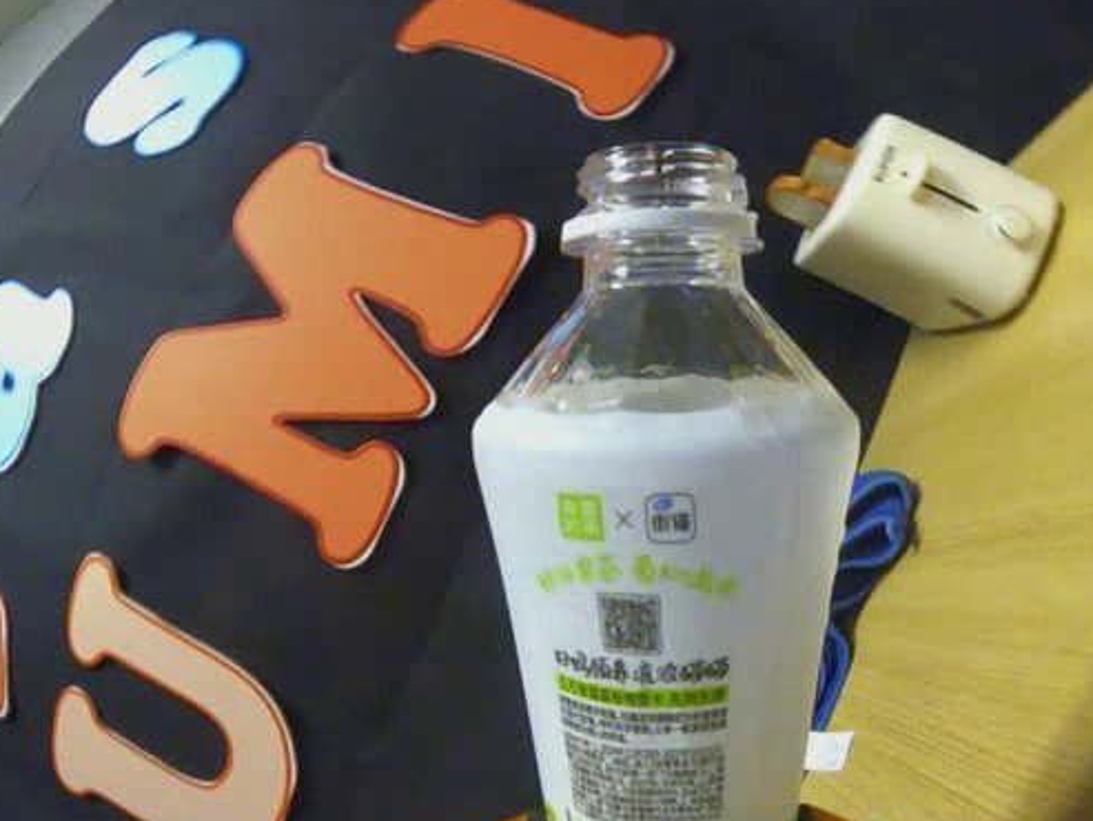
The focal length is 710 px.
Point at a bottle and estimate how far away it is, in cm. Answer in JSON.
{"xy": [664, 440], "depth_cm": 8.9}
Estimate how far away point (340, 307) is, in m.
0.563
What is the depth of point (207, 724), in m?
0.554
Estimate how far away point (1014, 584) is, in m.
0.337
